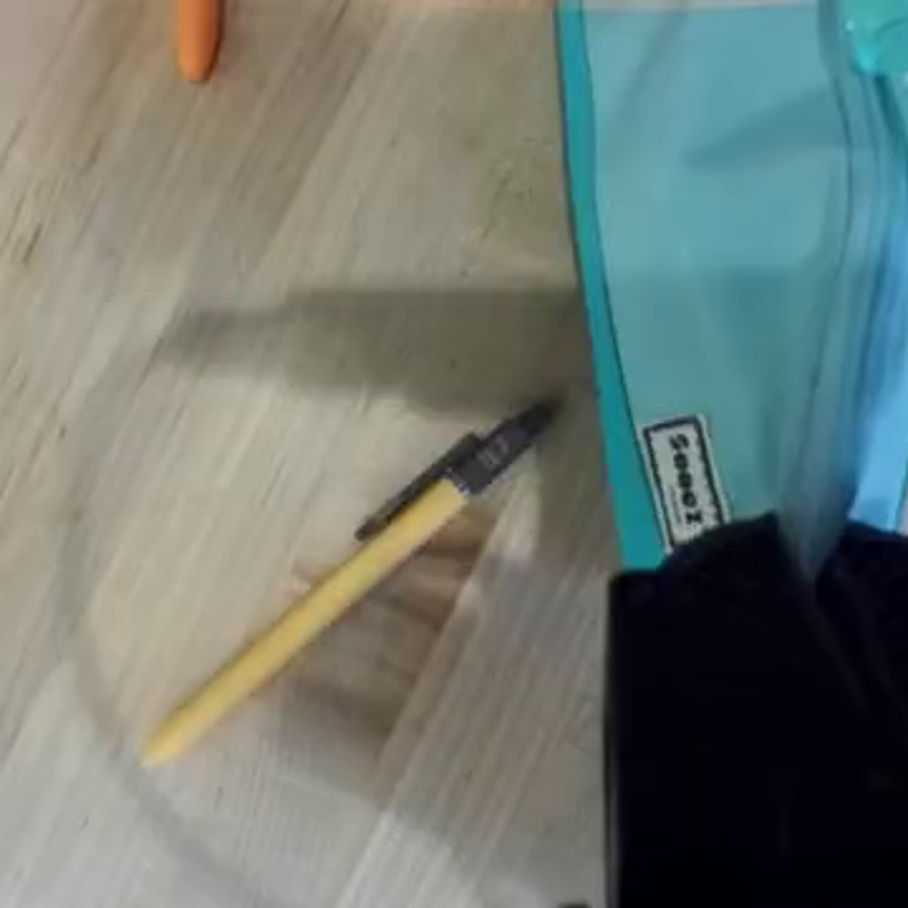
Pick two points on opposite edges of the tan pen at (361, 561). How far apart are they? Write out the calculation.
Real span ~ 14.7 cm
Edges: (145, 752), (547, 399)
Apparent span = sqrt((547 - 145)**2 + (752 - 399)**2) = 535 px
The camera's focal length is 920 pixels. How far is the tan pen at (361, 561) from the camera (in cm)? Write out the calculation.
Distance from the camera = focal length * real span / apparent span = 920 * 14.7 / 535 = 25.3 cm
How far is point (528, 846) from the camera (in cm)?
26.8
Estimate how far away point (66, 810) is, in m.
0.255
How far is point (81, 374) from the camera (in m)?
0.251
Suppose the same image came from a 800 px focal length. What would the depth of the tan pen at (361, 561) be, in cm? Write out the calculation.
Distance from the camera = focal length * real span / apparent span = 800 * 14.7 / 535 = 22.0 cm
